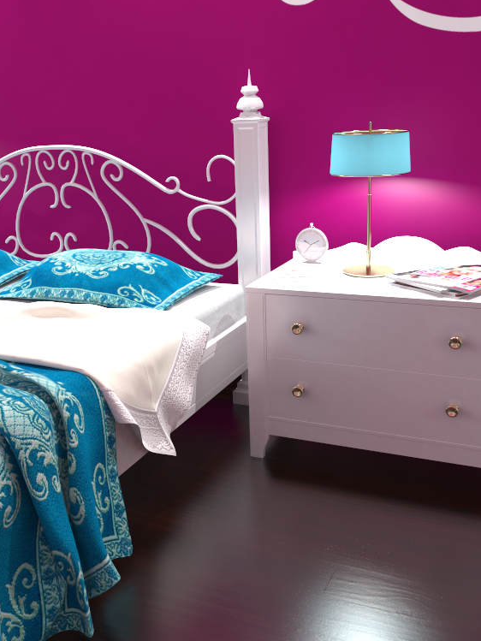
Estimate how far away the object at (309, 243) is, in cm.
236.1
